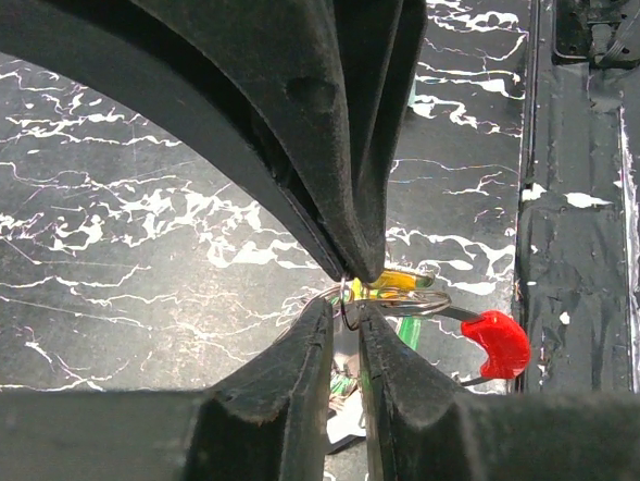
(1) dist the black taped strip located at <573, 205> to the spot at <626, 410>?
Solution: 332 millimeters
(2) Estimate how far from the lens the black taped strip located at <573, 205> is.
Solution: 320 millimeters
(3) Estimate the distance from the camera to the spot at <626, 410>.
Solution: 31 millimeters
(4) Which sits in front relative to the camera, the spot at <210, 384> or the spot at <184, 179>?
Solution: The spot at <210, 384>
